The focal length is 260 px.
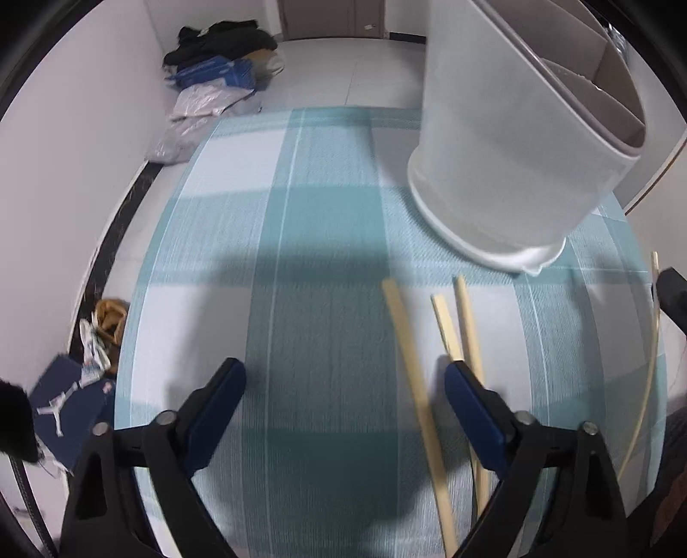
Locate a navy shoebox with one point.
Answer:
(69, 412)

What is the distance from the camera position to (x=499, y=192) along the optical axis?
88mm

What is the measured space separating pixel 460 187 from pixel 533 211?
0.035 meters

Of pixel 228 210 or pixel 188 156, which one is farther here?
pixel 188 156

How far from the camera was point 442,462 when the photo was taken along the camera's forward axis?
0.316 ft

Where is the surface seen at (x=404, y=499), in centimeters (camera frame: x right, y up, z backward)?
(2.8, -9.4, -9.1)

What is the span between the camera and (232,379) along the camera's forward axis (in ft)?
0.316

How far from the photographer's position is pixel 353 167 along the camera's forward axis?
166 millimetres

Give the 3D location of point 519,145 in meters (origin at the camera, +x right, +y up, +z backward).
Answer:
(0.059, 0.050, -0.064)

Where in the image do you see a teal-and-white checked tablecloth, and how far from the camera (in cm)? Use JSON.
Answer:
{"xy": [326, 266], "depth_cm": 13.7}

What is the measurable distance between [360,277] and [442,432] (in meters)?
0.086

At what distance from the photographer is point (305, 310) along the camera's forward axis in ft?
0.418

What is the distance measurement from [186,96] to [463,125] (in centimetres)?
117.8

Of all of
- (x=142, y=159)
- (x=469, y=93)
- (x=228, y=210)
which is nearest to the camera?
(x=469, y=93)

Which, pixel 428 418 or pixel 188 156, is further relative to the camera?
pixel 188 156

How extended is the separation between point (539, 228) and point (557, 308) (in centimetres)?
6.4

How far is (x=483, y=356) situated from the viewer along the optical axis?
0.115 metres

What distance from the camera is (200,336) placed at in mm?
123

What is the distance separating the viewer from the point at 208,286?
0.437ft
